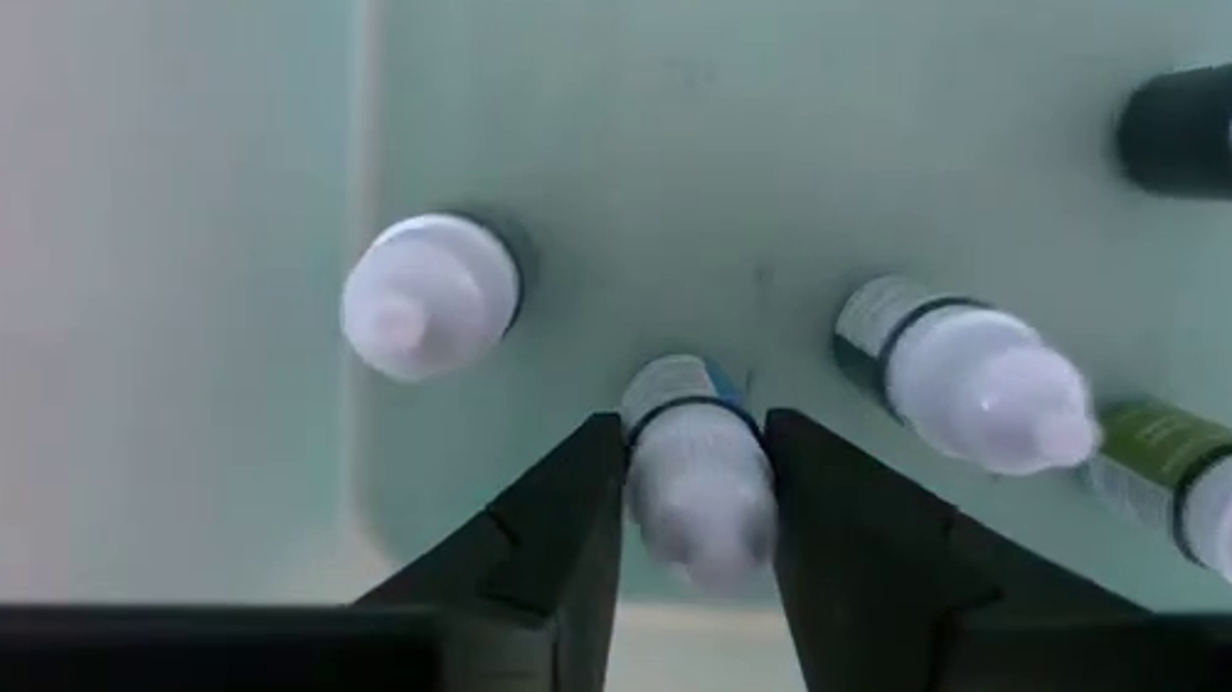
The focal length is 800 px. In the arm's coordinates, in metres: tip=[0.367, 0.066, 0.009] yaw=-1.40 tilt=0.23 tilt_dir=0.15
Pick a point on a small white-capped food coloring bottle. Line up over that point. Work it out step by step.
Small white-capped food coloring bottle: pixel (693, 481)
Going straight down, the gripper lands at: (701, 444)
Gap right in the picture ~ -0.003 m
Gap up in the picture ~ 0.005 m, ignoring height (the point only appears below the landing spot because of the viewpoint)
Picture right, in the arm's axes = (cos(yaw), sin(yaw)) = (cos(-1.40), sin(-1.40)) = (0.170, -0.985)
Picture up, in the arm's axes = (-sin(yaw), cos(yaw)) = (0.985, 0.170)
Move = gap right * picture right + gap up * picture up = -0.003 * (0.170, -0.985) + 0.005 * (0.985, 0.170) = (0.004, 0.004) m
New position = tip + move = (0.367, 0.066) + (0.004, 0.004) = (0.371, 0.070) m
Distance to move = sqrt(0.004**2 + 0.004**2) = 0.006 m
Lined up before moving (within 0.02 m)? 0.006 < 0.02, so yes
